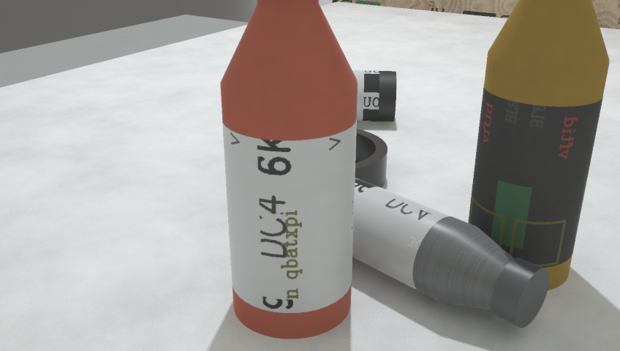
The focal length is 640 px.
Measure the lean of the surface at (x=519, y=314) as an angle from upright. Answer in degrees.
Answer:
0 degrees
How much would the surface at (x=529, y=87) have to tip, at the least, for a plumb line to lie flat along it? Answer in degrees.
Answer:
0 degrees
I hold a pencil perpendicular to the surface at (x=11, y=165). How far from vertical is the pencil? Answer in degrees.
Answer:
0 degrees
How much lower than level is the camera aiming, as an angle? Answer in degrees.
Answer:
24 degrees
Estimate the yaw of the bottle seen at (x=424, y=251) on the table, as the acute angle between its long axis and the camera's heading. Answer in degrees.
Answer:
43 degrees
